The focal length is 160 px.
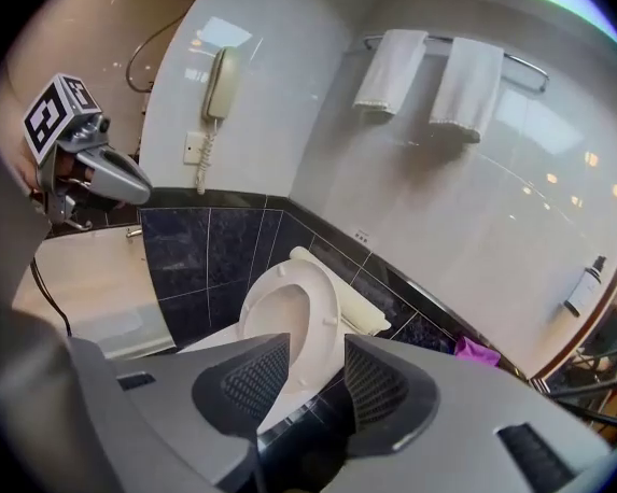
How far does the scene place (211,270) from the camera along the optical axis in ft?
2.204

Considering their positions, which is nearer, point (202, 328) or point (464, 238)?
point (464, 238)

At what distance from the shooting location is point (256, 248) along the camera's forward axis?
795 mm

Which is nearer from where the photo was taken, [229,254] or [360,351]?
[360,351]

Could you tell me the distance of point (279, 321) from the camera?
50.3 cm

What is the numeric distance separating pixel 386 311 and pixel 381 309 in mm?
16

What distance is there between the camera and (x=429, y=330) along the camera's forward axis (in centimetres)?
38.4

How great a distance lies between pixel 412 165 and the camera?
1.261 feet

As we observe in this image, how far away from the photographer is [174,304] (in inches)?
23.80

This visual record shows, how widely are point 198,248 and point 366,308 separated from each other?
0.647 meters

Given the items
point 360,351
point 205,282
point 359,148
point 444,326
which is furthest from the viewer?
point 205,282

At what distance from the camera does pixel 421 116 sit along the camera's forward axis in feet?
1.109

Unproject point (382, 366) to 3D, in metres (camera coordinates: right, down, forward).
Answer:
(0.035, 0.057, 0.062)

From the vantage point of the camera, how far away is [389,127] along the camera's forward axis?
40.9cm

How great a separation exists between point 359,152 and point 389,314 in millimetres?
555

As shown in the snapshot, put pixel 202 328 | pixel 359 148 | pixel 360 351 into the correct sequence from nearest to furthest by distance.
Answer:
pixel 360 351
pixel 359 148
pixel 202 328

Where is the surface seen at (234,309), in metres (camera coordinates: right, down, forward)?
(-0.466, 0.387, 0.927)

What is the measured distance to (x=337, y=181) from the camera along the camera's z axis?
56.1 cm

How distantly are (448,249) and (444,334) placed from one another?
257 mm

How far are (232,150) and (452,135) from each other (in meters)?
0.656

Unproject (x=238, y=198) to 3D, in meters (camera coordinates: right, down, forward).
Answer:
(-0.267, -0.183, 0.586)

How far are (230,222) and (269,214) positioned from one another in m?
0.183
